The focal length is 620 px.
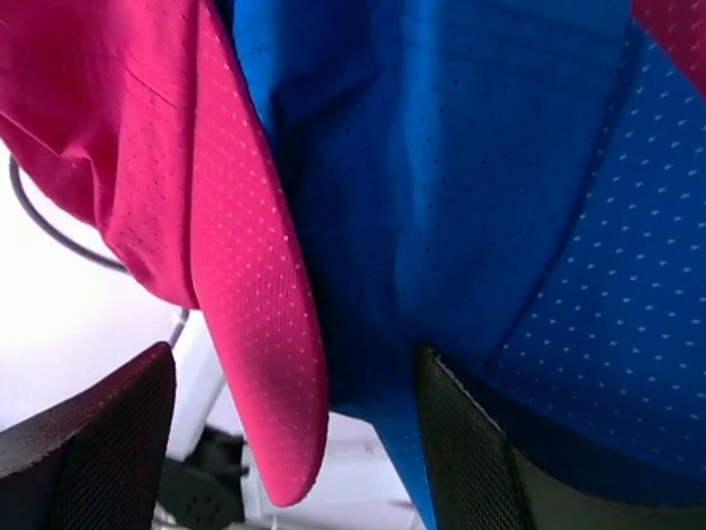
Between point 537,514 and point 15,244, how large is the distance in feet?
2.88

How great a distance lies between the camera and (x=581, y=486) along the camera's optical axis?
0.07m

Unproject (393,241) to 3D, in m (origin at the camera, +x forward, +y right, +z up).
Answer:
(0.139, 0.009, 0.005)

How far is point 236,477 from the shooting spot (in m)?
0.59

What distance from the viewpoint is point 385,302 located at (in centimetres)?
14.2

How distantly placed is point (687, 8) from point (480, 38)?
43 millimetres

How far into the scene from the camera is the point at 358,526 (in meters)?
0.94

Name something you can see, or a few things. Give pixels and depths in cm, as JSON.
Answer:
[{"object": "blue cap", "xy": [421, 132], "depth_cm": 13.3}, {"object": "magenta brim", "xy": [260, 369], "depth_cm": 14.7}]

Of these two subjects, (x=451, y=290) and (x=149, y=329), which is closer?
(x=451, y=290)

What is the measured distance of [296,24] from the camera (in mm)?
130

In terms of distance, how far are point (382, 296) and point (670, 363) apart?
0.06m

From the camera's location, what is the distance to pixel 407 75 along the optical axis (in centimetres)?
13.3

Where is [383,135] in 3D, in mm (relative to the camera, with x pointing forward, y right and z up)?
(138, 7, 29)

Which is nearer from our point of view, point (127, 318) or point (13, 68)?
point (13, 68)

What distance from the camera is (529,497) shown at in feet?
0.24

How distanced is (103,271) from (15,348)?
16.2cm

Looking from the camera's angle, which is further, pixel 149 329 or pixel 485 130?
pixel 149 329

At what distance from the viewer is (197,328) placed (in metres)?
0.55
